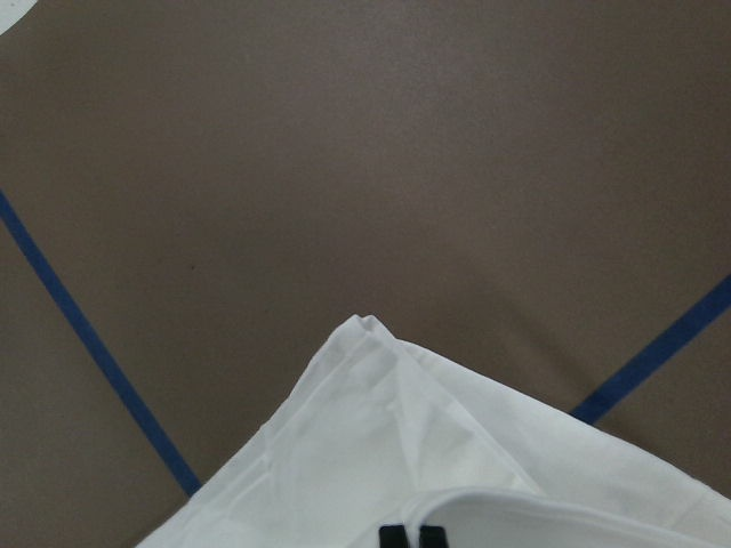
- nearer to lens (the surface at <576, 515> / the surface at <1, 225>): The surface at <576, 515>
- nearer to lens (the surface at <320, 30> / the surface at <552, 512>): The surface at <552, 512>
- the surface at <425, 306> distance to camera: 25.8 cm
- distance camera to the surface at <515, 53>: 26.2 cm
